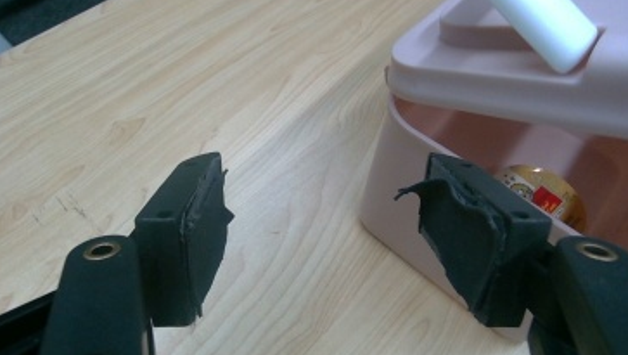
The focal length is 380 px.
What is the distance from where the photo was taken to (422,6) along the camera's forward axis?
0.46m

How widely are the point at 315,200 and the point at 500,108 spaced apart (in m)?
0.17

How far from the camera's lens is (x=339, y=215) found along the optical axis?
11.73 inches

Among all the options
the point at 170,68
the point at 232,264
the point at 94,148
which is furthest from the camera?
the point at 170,68

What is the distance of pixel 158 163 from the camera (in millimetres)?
315

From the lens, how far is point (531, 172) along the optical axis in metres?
0.30

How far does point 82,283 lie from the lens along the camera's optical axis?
61mm

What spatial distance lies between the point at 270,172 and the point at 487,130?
19.9cm

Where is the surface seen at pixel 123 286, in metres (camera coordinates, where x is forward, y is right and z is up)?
(0.061, -0.032, -0.018)

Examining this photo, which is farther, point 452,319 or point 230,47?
point 230,47

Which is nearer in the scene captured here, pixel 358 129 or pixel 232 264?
pixel 232 264

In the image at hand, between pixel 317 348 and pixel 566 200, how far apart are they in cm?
21.4

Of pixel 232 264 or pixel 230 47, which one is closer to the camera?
pixel 232 264

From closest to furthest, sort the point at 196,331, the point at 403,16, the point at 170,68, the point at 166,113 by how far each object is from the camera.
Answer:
the point at 196,331
the point at 166,113
the point at 170,68
the point at 403,16

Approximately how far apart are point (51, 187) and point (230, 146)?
5.91 inches

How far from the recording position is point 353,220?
0.30 m

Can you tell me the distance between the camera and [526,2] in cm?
13.8

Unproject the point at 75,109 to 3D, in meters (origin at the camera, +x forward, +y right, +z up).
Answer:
(0.341, -0.224, 0.063)

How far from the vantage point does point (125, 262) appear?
0.219 feet

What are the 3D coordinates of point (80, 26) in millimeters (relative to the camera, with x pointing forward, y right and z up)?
(405, -258, 167)

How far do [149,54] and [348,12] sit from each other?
0.23 metres

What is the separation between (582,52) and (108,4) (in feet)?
1.54

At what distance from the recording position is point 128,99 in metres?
0.35
